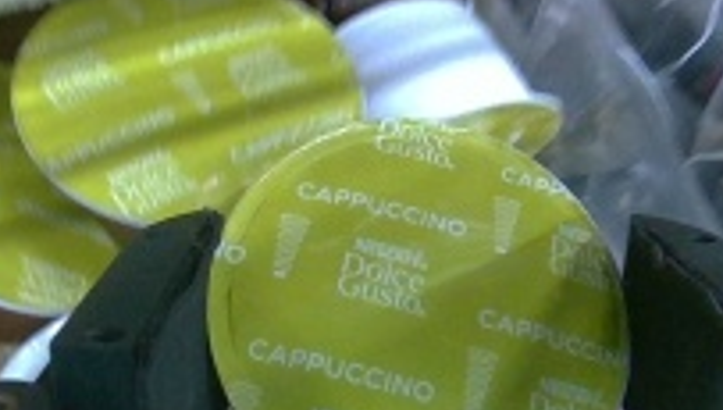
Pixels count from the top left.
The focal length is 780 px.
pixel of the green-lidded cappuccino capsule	(404, 276)
